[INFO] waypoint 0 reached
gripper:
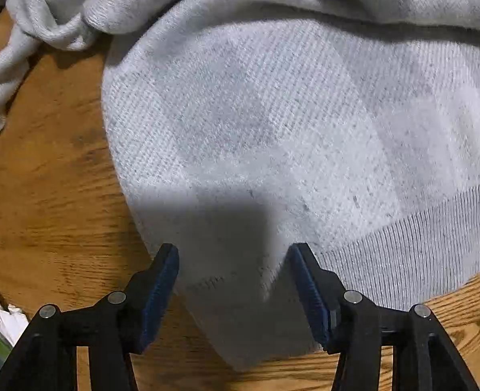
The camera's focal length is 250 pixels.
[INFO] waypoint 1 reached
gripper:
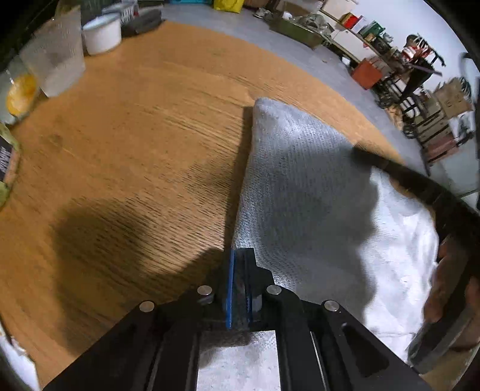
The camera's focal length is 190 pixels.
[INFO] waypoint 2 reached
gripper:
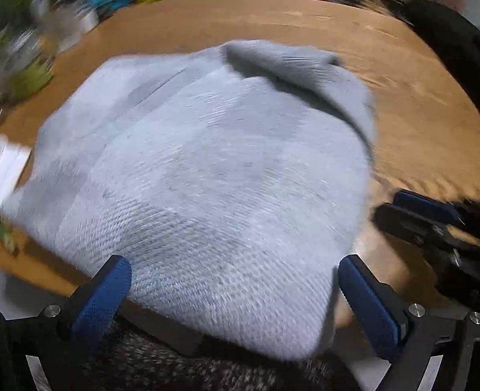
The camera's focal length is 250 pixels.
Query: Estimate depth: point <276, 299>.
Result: 0.106 metres
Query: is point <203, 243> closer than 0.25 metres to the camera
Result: yes
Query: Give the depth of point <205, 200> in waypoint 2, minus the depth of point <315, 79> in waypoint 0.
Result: 0.035 metres
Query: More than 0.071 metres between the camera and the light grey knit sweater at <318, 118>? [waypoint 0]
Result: yes
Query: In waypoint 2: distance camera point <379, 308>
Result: 0.076 metres
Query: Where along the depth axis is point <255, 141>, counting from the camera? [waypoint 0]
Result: 0.101 metres
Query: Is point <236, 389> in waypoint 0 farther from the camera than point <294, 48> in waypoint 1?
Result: no
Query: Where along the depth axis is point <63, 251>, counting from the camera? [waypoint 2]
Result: 0.122 metres
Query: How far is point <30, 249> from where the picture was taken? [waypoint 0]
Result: 0.141 metres
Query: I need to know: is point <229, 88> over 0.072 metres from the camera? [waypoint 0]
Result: yes
